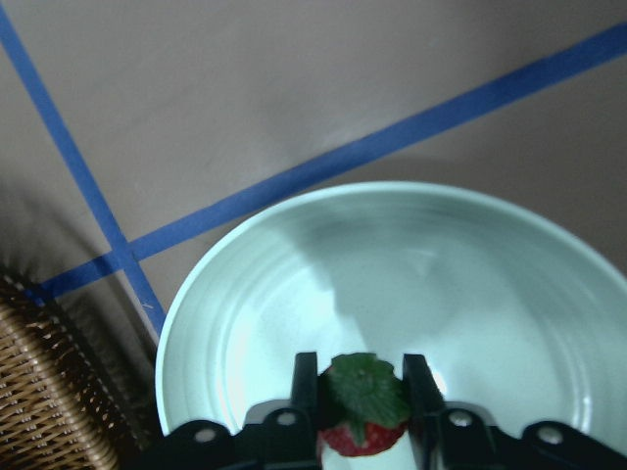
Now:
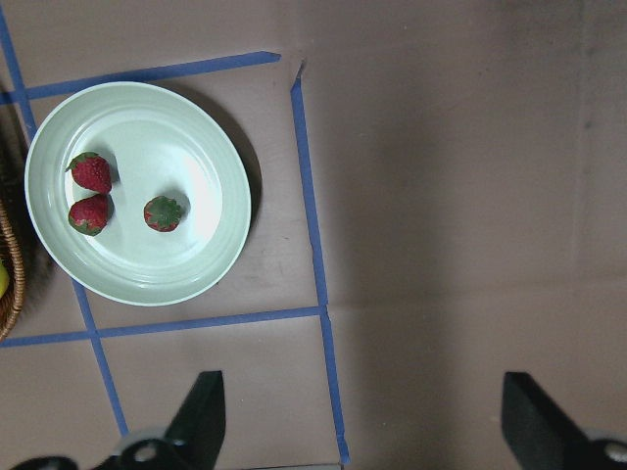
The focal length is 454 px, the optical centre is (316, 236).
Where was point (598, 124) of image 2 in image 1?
out of view
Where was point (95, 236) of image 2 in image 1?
out of view
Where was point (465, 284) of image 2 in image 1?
out of view
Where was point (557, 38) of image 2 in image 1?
out of view
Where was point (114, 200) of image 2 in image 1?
hidden
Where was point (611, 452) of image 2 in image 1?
on the gripper
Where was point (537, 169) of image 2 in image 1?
out of view
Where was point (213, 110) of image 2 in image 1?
[508, 192]
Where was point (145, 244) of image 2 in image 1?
out of view
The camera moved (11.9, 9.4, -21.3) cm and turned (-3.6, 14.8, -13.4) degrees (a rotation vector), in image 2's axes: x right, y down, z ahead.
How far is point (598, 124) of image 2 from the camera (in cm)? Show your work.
Match in image 1: out of view, so can't triangulate
Estimated depth ~ 38.6 cm
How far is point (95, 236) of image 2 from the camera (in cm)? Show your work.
Match in image 1: out of view, so can't triangulate
Estimated depth ~ 42.7 cm
